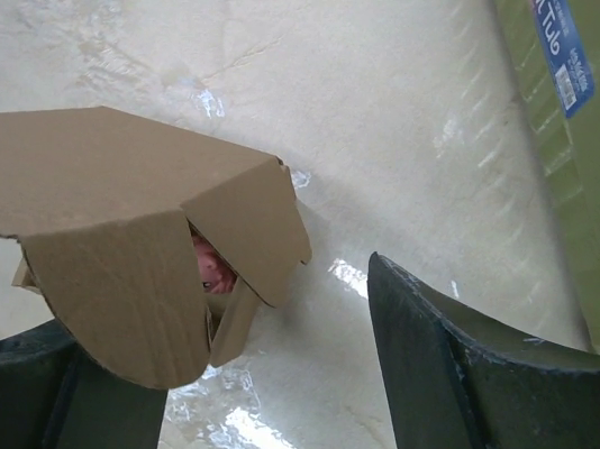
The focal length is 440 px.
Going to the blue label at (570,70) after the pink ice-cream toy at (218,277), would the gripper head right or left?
right
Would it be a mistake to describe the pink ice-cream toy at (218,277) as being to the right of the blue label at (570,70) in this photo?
yes
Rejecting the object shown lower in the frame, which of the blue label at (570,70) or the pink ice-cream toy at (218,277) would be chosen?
the blue label
